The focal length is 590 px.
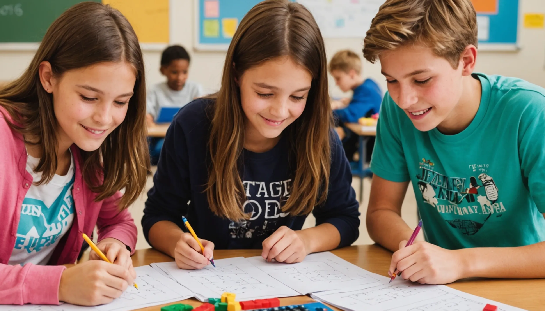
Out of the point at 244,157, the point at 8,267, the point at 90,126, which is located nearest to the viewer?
the point at 8,267

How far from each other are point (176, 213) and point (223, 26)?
4.28 meters

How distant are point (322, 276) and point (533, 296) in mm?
387

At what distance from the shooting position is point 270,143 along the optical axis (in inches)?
58.6

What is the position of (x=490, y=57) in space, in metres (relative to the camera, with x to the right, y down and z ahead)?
(2.18, -0.98, 5.94)

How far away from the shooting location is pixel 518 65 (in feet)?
19.6

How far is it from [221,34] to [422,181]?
173 inches

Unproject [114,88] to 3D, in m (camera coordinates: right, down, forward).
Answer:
(-0.32, -0.14, 1.19)

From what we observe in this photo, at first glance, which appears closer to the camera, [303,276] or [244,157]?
[303,276]

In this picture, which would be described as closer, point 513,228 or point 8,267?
point 8,267

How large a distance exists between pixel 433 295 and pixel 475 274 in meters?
0.13

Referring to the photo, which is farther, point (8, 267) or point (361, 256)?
point (361, 256)

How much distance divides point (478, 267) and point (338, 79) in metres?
3.95

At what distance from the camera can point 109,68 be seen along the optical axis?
3.91 ft

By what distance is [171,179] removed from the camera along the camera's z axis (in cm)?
145

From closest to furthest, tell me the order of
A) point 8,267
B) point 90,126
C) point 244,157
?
1. point 8,267
2. point 90,126
3. point 244,157

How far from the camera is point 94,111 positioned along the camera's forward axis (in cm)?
119

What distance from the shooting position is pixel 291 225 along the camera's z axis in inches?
60.1

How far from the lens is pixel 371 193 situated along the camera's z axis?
1.49 meters

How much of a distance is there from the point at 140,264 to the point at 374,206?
0.59m

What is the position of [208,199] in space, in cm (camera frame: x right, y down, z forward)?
(-16, 11, 142)

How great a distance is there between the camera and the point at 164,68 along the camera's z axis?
4.56 meters

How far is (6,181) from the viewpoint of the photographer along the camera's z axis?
1161 millimetres
